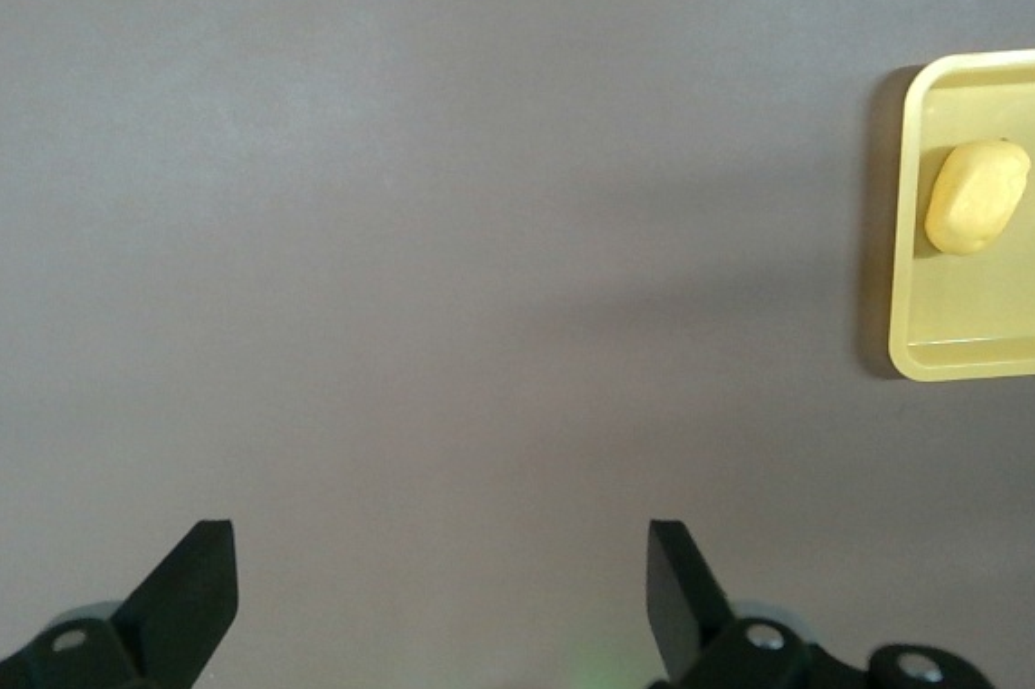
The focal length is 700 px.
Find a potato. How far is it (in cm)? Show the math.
Position in the image: (974, 194)
Endpoints: (946, 252), (1002, 140)
Apparent size = √((1002 - 946)² + (252 - 140)²) = 125 px
Real size ≈ 9.0 cm
Depth = focal length · real size / apparent size = 700 · 9.0 / 125 = 50.4 cm
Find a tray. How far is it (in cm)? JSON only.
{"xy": [988, 358], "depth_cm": 57.8}
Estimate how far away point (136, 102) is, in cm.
55.4
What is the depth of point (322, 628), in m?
0.651
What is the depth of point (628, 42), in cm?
54.3
